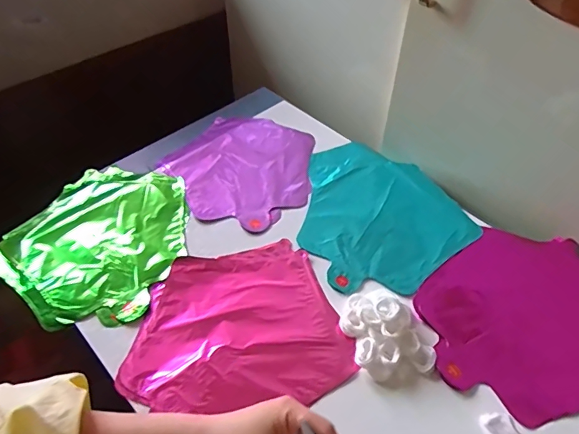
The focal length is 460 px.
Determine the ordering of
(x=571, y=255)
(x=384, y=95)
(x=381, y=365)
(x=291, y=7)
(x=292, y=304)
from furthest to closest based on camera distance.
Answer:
(x=291, y=7), (x=384, y=95), (x=571, y=255), (x=292, y=304), (x=381, y=365)

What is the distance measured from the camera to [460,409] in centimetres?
47.5

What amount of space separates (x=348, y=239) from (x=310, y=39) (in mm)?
874

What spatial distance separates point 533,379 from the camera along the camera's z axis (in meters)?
0.492

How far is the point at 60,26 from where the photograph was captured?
0.926 meters

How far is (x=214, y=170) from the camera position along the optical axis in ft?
2.328

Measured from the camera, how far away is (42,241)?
617 mm

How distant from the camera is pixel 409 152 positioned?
0.732m

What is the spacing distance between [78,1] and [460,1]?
744mm

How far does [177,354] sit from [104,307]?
4.43 inches

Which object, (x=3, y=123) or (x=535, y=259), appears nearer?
(x=535, y=259)

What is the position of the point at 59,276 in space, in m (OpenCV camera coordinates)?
(-0.287, 0.074, 0.566)

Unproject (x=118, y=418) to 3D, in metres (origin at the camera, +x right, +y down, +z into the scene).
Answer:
(-0.142, 0.168, 0.381)

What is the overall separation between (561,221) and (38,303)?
27.13 inches

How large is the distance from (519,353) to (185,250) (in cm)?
40.6

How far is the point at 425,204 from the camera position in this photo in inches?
26.10

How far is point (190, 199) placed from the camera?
0.664 m

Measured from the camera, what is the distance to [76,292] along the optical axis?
550 millimetres

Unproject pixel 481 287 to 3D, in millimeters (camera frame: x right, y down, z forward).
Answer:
(233, 86, 567)

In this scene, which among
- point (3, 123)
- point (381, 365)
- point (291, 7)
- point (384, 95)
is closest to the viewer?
point (381, 365)

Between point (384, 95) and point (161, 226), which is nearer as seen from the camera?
point (161, 226)

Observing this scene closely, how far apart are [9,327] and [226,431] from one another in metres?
0.860

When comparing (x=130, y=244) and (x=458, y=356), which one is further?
(x=130, y=244)
